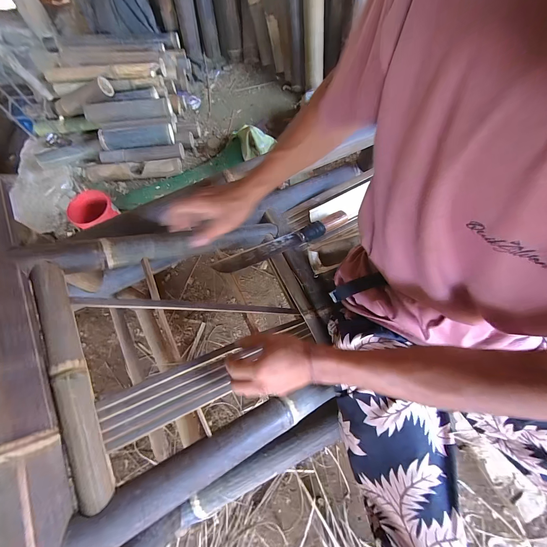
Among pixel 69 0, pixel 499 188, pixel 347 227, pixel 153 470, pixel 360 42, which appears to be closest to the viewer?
pixel 499 188

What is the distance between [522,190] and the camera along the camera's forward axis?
0.189 m

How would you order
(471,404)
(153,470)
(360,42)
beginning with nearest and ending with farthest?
(360,42) < (471,404) < (153,470)

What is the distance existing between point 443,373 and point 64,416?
445mm

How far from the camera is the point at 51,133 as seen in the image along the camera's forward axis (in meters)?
1.111

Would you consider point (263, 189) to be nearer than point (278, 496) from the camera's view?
Yes

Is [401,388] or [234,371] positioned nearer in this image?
[401,388]

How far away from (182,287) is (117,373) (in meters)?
0.342

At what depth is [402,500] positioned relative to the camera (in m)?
0.389

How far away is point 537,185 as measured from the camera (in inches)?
7.16

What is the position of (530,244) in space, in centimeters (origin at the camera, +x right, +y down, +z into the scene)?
(21.7, -2.5, 22.1)

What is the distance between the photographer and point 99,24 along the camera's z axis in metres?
1.182

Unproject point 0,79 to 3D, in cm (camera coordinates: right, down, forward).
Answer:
(-100.4, -71.3, 96.3)

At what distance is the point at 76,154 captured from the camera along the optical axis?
1.085 metres

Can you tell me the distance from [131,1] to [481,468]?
2157 mm

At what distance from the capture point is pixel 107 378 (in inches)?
33.31

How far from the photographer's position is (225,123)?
1227 mm

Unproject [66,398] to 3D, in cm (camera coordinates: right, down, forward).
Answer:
(-25.6, 15.5, 32.4)

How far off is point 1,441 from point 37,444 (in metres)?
0.032

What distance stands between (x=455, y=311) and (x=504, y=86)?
10.80 inches

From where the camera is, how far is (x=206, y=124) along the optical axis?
1211 mm

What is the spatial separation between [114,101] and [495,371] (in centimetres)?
139.8
